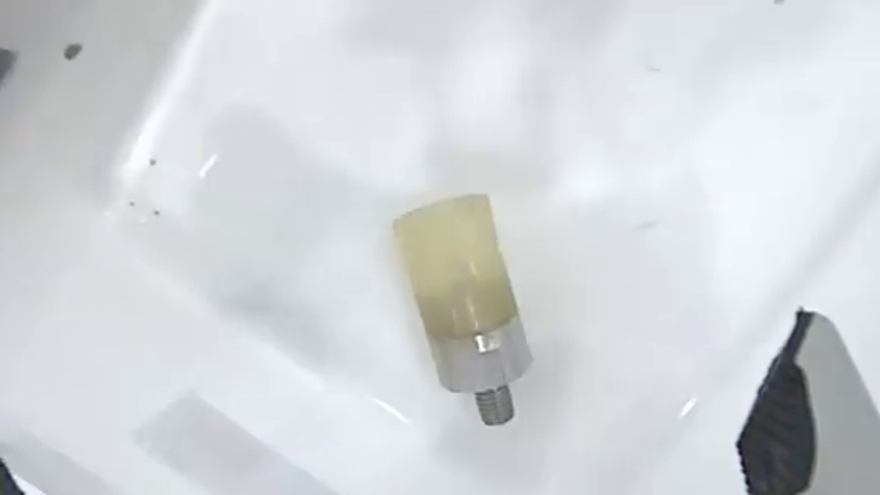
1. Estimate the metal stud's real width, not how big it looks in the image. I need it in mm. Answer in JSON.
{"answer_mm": 24}
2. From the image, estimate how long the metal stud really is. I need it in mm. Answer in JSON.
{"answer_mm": 61}
